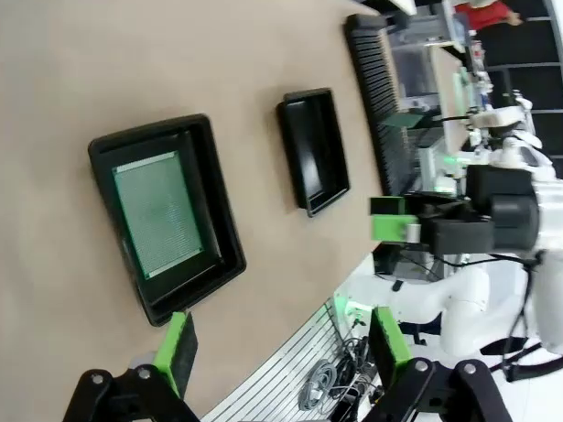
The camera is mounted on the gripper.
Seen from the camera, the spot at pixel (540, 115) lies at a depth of 138.6in.
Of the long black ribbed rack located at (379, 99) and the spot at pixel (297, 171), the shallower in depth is the spot at pixel (297, 171).
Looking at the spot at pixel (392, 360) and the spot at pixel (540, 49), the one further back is the spot at pixel (540, 49).
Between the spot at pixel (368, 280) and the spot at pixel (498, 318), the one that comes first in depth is the spot at pixel (498, 318).
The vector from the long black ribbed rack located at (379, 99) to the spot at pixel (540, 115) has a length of 179.6in.
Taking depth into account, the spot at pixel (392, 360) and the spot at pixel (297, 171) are 15.9in apart.
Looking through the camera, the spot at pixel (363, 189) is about 27.8in away.
